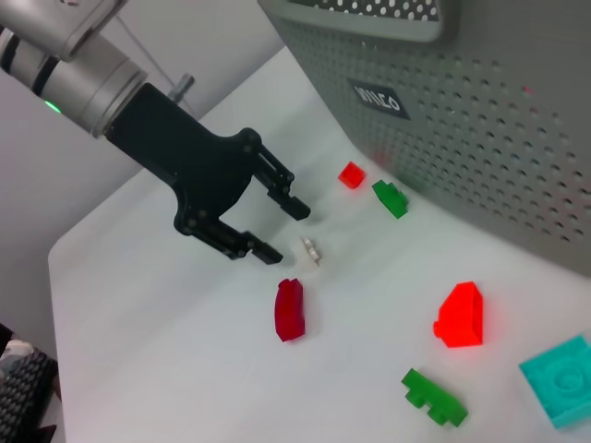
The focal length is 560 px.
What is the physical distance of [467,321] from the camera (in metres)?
0.29

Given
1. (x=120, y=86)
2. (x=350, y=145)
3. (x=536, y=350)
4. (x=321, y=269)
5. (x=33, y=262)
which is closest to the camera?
(x=536, y=350)

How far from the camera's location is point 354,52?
0.29 meters

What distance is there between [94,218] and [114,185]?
0.237 ft

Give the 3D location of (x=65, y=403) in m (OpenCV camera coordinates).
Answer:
(-0.200, 0.153, 0.479)

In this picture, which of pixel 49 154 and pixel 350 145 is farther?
pixel 49 154

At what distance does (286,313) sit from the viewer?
1.219ft

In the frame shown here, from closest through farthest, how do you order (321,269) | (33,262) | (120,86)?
(120,86), (321,269), (33,262)

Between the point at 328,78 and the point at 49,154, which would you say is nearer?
the point at 328,78

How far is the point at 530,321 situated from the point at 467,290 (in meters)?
0.03

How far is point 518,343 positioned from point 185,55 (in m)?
0.60

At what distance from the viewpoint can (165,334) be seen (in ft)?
1.52

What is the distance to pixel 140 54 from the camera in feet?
2.38

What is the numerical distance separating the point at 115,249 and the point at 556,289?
47.4 centimetres

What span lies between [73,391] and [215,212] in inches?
8.91

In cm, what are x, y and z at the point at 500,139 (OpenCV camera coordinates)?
(8.6, -3.6, 24.3)

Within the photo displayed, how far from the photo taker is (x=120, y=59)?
13.77 inches

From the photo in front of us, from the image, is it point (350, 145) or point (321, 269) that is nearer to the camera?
point (321, 269)

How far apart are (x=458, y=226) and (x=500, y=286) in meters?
0.06

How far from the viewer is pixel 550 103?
200 millimetres

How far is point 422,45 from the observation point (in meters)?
0.23

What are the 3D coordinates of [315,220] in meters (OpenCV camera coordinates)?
(0.012, -0.003, 0.454)

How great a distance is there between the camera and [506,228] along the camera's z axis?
30.6cm
